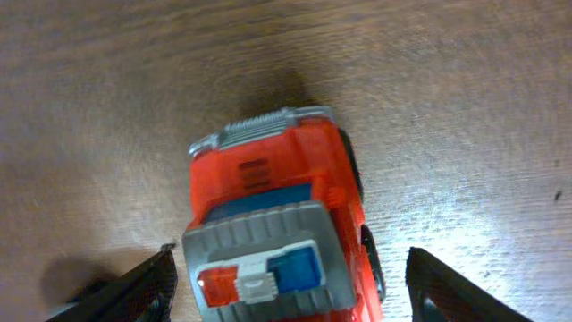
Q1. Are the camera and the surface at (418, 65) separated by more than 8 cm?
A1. yep

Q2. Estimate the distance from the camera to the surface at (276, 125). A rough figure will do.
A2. 9 cm

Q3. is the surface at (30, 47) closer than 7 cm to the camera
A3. nope

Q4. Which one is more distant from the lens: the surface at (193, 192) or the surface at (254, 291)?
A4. the surface at (193, 192)

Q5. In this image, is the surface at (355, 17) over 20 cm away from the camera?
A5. nope

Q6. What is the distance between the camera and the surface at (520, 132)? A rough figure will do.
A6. 12 cm

